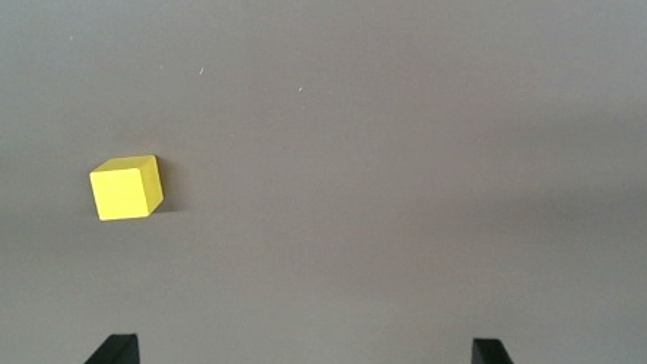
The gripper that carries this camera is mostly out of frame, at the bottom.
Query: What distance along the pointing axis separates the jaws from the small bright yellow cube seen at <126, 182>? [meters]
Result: 0.377 m
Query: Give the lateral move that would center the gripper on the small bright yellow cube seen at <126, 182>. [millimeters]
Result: 198 mm to the left
